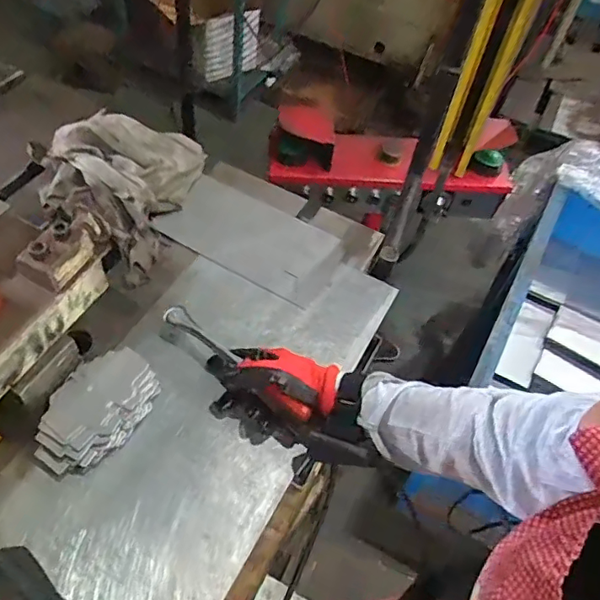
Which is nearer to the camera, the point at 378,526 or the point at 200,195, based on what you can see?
the point at 200,195

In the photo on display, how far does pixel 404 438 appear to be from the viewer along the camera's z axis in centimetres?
51.9

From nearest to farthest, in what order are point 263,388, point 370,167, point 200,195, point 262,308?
point 263,388 < point 262,308 < point 200,195 < point 370,167

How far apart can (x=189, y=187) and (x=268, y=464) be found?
427mm

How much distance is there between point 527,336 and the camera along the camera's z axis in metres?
1.556

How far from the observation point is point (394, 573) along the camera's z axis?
1337 mm

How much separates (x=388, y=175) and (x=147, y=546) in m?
0.993

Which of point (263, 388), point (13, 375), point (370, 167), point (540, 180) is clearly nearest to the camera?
point (13, 375)

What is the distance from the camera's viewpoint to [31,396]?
21.87 inches

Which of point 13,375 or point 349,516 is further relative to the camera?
point 349,516

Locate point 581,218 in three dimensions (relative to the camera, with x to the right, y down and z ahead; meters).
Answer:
(0.806, -0.233, 1.578)

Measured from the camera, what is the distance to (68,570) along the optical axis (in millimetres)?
523

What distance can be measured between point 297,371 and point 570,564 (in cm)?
35.8

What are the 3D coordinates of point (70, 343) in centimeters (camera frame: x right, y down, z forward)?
(-24.1, 4.6, 58.0)

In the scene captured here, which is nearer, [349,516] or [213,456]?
[213,456]

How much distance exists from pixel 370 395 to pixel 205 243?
13.83 inches

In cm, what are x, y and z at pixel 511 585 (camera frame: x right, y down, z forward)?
(10.0, 13.5, 26.1)

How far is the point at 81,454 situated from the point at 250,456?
174mm

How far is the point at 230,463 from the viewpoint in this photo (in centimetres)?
60.1

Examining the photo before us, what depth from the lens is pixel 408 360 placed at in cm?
186.8

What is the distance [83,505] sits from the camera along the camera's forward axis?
21.91 inches

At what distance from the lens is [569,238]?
1596 millimetres

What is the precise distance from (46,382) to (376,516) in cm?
124.8
